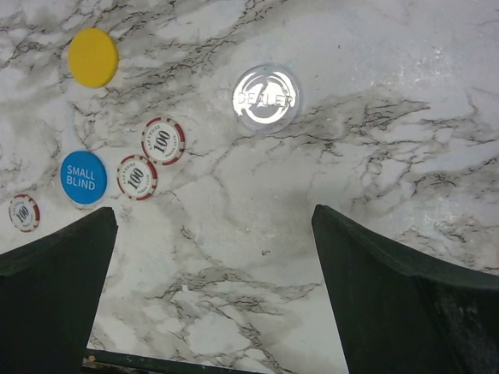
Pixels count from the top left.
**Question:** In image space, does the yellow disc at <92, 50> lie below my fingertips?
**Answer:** no

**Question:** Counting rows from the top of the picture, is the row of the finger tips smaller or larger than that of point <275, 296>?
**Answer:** smaller

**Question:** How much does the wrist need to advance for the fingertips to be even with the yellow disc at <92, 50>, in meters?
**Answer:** around 0.186 m

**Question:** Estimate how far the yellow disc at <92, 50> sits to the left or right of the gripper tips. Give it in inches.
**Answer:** 4.3 in to the left

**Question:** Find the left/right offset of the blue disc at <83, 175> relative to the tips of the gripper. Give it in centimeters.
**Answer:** 12.7 cm to the left

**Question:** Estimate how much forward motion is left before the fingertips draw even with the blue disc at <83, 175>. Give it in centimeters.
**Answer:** around 11.7 cm

